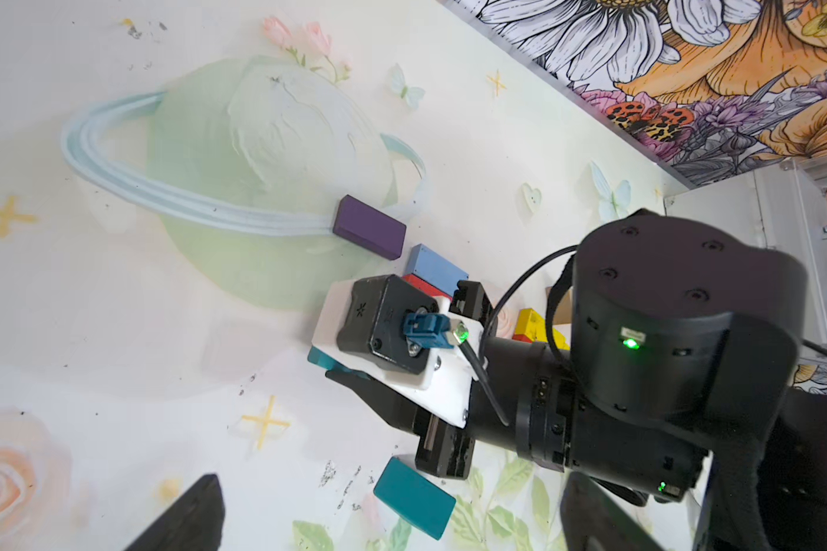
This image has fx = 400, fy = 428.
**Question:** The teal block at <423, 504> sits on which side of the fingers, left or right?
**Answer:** Right.

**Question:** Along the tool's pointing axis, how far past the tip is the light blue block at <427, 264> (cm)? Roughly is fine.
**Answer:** The light blue block at <427, 264>: 26cm.

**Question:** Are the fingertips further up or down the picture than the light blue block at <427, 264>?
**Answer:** In the picture, the fingertips appear further down.

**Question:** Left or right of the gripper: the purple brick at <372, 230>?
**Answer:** Confirmed: left.

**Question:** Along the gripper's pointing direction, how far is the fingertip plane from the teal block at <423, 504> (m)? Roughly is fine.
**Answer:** The teal block at <423, 504> is 0.13m ahead.

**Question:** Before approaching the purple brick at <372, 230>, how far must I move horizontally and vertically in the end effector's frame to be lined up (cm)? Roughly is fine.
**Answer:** The gripper should go 2cm left and 3cm down.

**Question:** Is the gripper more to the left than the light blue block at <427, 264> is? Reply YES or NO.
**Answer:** YES

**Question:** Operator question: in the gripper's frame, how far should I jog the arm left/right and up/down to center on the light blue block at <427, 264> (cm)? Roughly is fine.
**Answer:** Go 3cm right and 6cm down.

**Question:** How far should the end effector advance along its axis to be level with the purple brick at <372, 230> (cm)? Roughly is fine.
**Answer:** Estimated 25cm.

